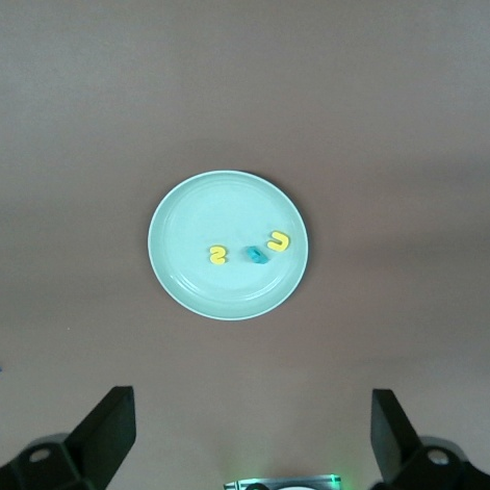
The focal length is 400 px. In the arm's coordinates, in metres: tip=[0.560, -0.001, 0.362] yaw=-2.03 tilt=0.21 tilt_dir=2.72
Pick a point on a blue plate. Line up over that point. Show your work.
Blue plate: at (229, 208)
Going straight down, the gripper lands at: (269, 206)
Offset right in the image ~ -0.049 m
Offset up in the image ~ -0.002 m
Image right, in the arm's axes = (cos(yaw), sin(yaw)) = (cos(-2.03), sin(-2.03)) = (-0.443, -0.896)
Image up, in the arm's axes = (-sin(yaw), cos(yaw)) = (0.896, -0.443)
Move = offset right * image right + offset up * image up = -0.049 * (-0.443, -0.896) + (-0.002) * (0.896, -0.443) = (0.020, 0.045) m
New position = tip + move = (0.560, -0.001) + (0.020, 0.045) = (0.580, 0.044) m
Length of the move = sqrt(0.020**2 + 0.045**2) = 0.049 m
Lined up already (within 0.02 m)? 0.049 >= 0.02, so no
